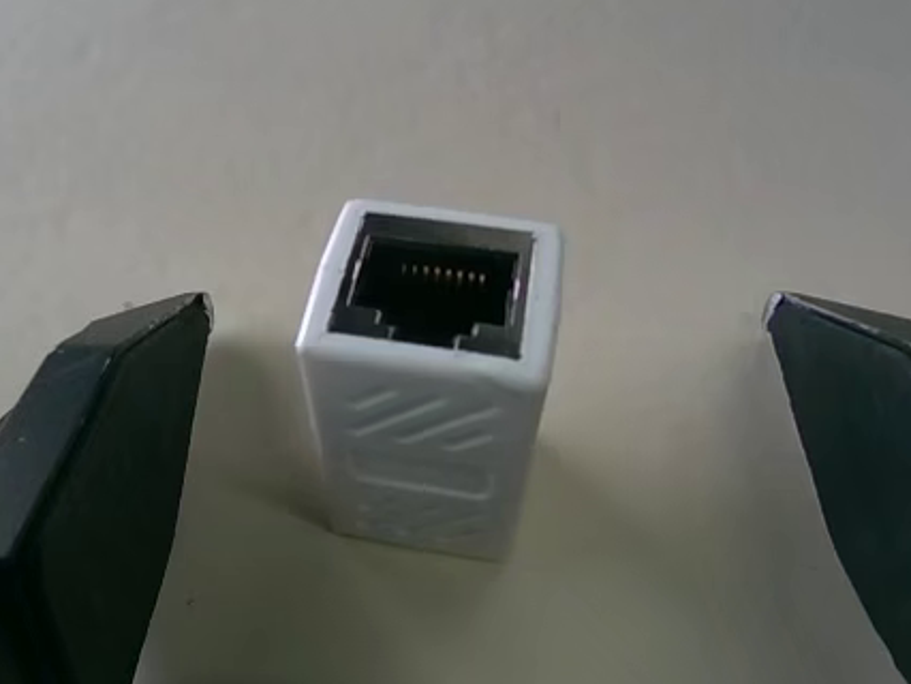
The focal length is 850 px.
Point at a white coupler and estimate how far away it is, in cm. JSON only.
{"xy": [430, 375], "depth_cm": 7.6}
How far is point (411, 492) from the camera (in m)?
0.087
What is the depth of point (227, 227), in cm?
12.3
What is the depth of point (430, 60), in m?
0.148
